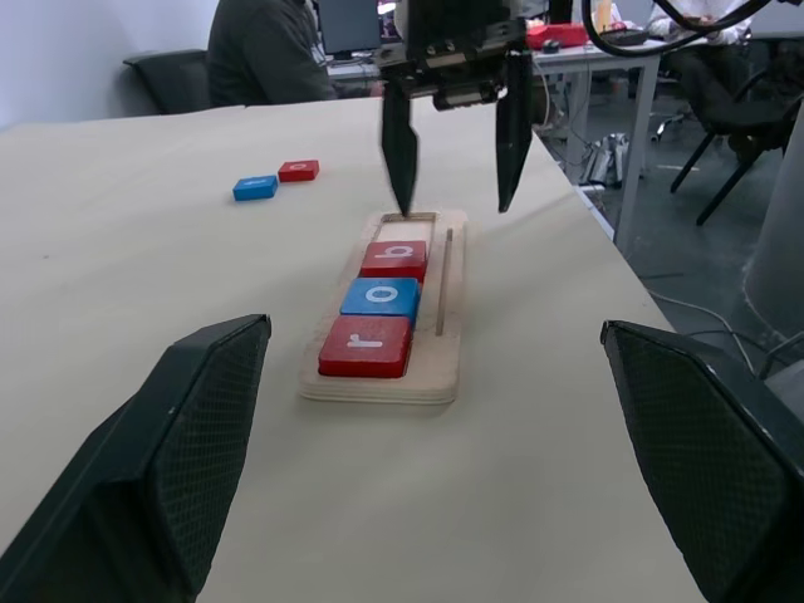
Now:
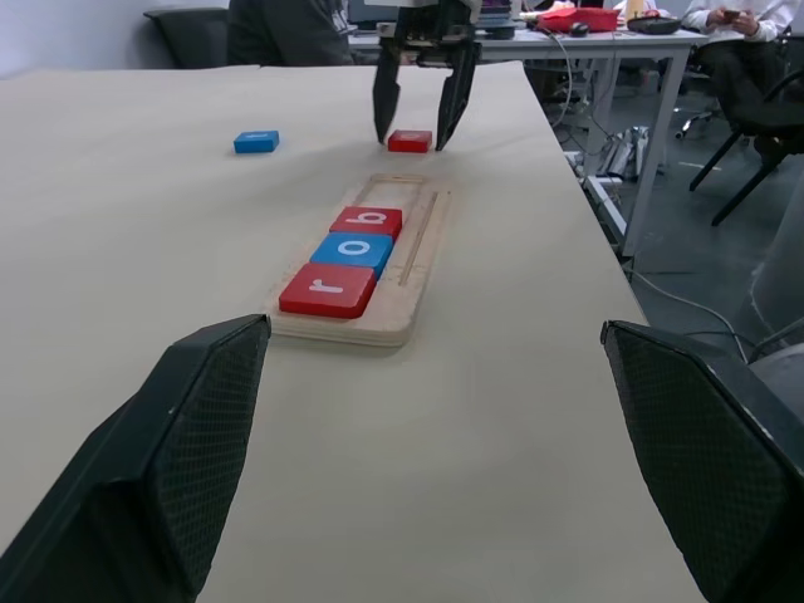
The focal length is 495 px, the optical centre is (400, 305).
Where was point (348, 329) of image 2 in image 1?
[394, 390]
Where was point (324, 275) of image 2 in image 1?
[359, 329]
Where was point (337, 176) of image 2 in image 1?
[345, 218]
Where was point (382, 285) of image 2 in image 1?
[420, 337]
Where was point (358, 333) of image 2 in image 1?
[405, 393]
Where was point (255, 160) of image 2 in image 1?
[256, 207]
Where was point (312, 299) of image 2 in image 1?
[352, 357]
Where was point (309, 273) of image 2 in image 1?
[343, 327]
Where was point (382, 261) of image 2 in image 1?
[413, 307]
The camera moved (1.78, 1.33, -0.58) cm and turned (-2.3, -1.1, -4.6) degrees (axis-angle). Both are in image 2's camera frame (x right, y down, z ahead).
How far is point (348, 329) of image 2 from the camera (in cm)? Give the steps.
In image 1: (394, 390)
Lens distortion: small
With the camera's turn undone = (394, 390) rotated by (2.3, 1.1, 4.6) degrees = (398, 369)
Parallax in x = 398 - 348 = 50 px
Pixels from centre = 398 - 400 = -2 px
Depth = (focal length * move right - pixels from centre * move ahead) / parallax = (495 * 1.78 - (-2) * (-0.58)) / 50 = (881.1 - 1.16) / 50 = 879.94 / 50 = 17.6 cm
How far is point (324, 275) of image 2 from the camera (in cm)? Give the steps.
In image 1: (359, 329)
Lens distortion: small
With the camera's turn undone = (359, 329) rotated by (2.3, 1.1, 4.6) degrees = (368, 306)
Parallax in x = 368 - 324 = 44 px
Pixels from centre = 368 - 400 = -32 px
Depth = (focal length * move right - pixels from centre * move ahead) / parallax = (495 * 1.78 - (-32) * (-0.58)) / 44 = (881.1 - 18.56) / 44 = 862.54 / 44 = 19.6 cm
